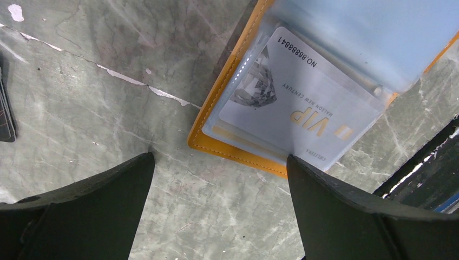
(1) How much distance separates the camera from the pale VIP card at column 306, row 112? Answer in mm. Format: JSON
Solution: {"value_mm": 131}
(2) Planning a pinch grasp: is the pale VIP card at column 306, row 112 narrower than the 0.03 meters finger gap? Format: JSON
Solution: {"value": false}
